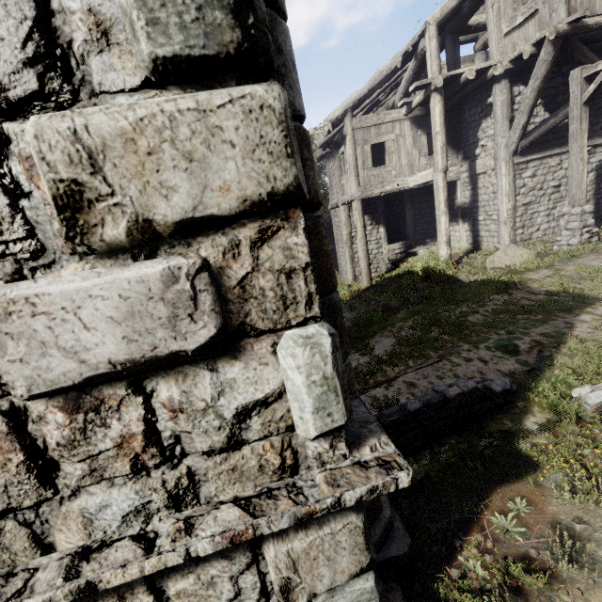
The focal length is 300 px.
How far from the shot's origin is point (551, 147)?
10453mm

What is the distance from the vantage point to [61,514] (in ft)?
5.41

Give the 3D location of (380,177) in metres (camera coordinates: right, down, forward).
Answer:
(3.46, -5.38, 13.09)

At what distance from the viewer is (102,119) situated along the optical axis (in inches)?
49.6

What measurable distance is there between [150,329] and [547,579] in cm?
368

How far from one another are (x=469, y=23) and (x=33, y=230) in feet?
55.0

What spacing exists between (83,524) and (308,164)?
2623mm

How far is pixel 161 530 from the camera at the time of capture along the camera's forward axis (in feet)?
5.56

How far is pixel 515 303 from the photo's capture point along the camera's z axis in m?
6.54

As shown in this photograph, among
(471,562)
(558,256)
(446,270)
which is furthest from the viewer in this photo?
(446,270)

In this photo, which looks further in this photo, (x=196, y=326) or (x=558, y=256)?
(x=558, y=256)

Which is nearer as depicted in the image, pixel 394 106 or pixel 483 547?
pixel 483 547

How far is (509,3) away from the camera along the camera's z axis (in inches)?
362

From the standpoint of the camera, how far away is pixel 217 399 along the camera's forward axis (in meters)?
1.67

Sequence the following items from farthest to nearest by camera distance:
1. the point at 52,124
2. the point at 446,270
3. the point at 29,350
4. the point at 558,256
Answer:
the point at 446,270 > the point at 558,256 > the point at 29,350 > the point at 52,124

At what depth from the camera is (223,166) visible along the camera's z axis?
138 cm

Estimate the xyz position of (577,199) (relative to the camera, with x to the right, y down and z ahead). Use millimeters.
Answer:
(7968, -2918, 8688)

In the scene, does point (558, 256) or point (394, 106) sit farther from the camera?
point (394, 106)

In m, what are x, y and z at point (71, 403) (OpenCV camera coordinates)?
(-1.17, 0.52, 1.54)

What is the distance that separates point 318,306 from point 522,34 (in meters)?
12.7

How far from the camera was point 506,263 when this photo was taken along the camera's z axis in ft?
31.3

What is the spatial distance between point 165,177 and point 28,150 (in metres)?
0.57

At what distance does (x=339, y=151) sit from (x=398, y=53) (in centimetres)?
420
